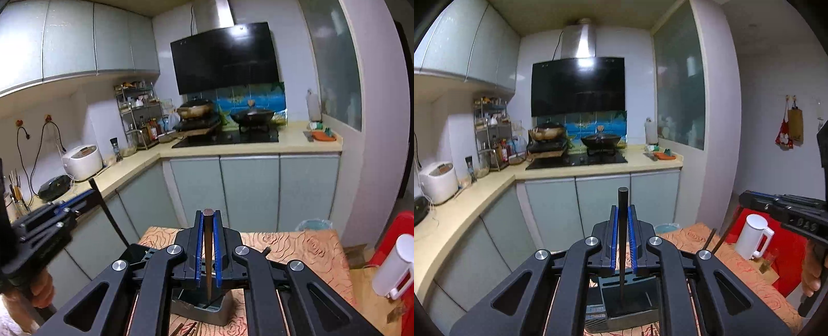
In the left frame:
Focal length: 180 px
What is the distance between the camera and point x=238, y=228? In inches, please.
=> 50.3 inches
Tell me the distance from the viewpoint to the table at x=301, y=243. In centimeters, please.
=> 42.1 centimeters
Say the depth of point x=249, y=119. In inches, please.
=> 41.9 inches
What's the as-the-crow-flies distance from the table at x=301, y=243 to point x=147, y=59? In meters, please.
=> 1.746 meters
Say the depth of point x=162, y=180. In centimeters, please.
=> 127.8 centimeters
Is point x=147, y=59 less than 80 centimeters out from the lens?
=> no
